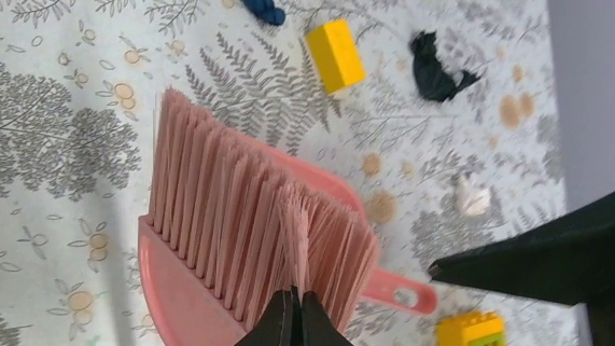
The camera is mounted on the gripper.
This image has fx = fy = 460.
[request] Which should a helper touch first if told to work through the objects from right to left in this photo, the yellow holed block seen at (330,39) or the pink dustpan?
[reply] the yellow holed block
[request] Split the photo with one vertical cut so the yellow holed block seen at (330,39) and the pink dustpan land in different parts: is the pink dustpan in the left or right part?
[reply] left
[request] If they were matching objects, which would take up fewer pixels in this wrist-camera shot, the yellow holed block seen at (330,39) or the pink dustpan?
[reply] the yellow holed block
